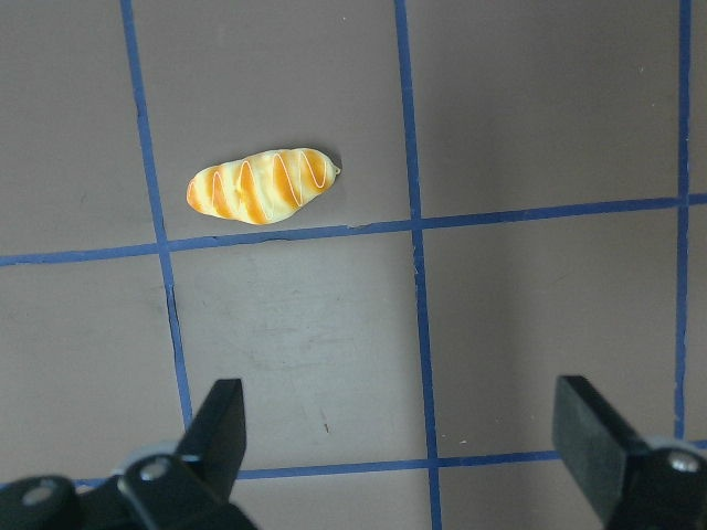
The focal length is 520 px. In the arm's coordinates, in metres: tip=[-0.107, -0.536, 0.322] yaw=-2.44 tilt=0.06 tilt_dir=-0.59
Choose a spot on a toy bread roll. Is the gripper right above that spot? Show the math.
Toy bread roll: pixel (261, 188)
Spot straight below the gripper: (389, 253)
Offset right in the picture ≈ -0.108 m
Offset up in the picture ≈ 0.063 m
Picture right, in the arm's axes = (cos(yaw), sin(yaw)) = (cos(-2.44), sin(-2.44)) = (-0.764, -0.645)
Picture up, in the arm's axes = (-sin(yaw), cos(yaw)) = (0.645, -0.764)
Move = offset right × picture right + offset up × picture up = -0.108 × (-0.764, -0.645) + 0.063 × (0.645, -0.764) = (0.123, 0.022) m
Target = tip + move = (-0.107, -0.536) + (0.123, 0.022) = (0.016, -0.514) m
Length of the move = √(0.123² + 0.022²) = 0.125 m
Lined up (within 0.02 m)? 0.125 ≥ 0.02, so no
